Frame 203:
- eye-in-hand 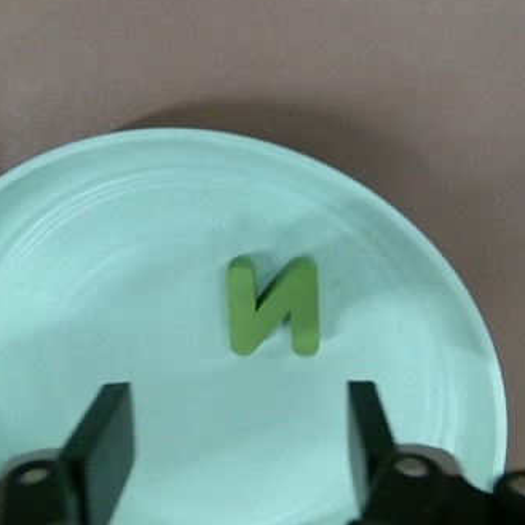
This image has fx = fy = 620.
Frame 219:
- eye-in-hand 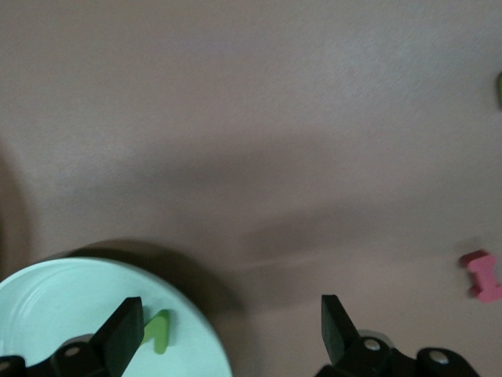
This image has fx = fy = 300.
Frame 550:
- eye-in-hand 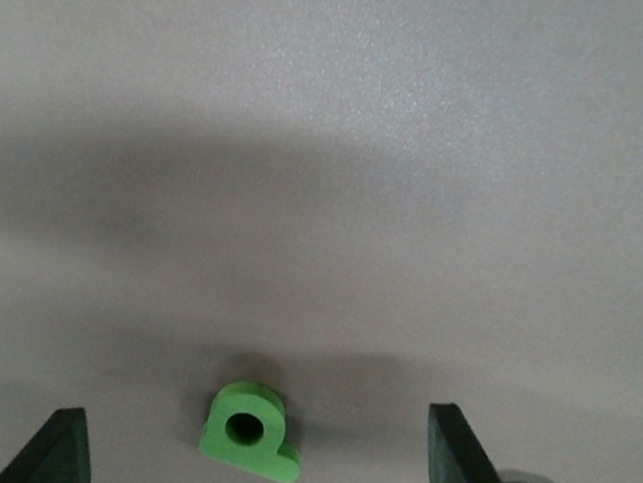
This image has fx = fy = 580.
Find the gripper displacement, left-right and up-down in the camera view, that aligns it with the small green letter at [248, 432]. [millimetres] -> 4 millimetres left, then 12 millimetres down
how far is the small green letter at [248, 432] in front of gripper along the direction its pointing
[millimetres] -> Approximately 14 millimetres
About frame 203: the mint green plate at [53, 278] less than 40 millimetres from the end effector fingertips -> Nope
